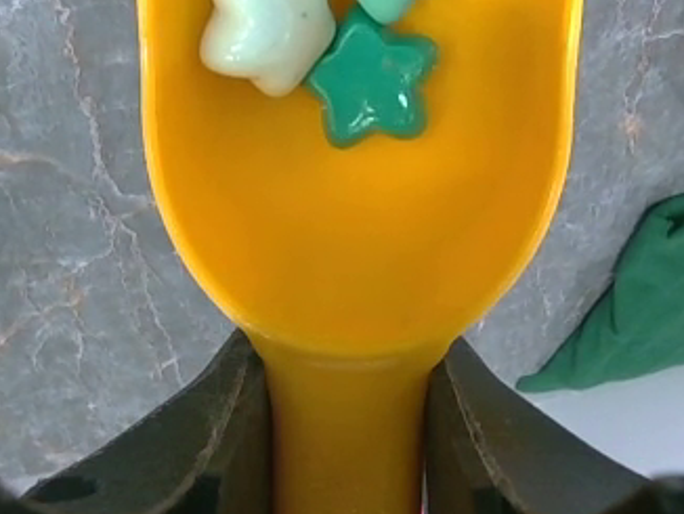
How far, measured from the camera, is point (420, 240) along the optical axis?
11.7cm

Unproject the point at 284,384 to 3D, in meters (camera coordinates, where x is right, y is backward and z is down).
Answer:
(-0.008, -0.112, 0.017)

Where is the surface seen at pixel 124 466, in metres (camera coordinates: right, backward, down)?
(-0.021, -0.081, 0.020)

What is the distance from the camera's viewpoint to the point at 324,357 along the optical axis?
0.353 ft

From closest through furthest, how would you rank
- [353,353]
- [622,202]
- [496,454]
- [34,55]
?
[496,454] < [353,353] < [34,55] < [622,202]

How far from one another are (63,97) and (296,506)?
0.24 meters

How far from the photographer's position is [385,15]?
11.8 centimetres

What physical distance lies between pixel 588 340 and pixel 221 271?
0.53m

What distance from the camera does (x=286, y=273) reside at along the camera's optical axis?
0.11 meters

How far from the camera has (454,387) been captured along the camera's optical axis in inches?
4.16

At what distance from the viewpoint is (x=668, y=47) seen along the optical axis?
1.314ft

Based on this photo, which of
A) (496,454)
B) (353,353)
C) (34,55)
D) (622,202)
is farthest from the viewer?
(622,202)

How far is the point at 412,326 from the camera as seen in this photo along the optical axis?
0.357ft

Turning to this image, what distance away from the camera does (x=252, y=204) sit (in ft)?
0.38

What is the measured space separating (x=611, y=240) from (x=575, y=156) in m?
0.10

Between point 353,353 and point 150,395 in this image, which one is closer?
point 353,353

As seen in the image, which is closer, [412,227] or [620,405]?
[412,227]

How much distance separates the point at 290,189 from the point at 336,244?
0.036 ft

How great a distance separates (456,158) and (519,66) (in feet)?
0.05

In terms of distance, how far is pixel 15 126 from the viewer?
321 mm

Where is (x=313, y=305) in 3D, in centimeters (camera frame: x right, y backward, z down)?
(-0.4, -11.1, 0.6)

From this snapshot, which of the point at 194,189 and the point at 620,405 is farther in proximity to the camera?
the point at 620,405

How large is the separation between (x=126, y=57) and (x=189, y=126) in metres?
0.22
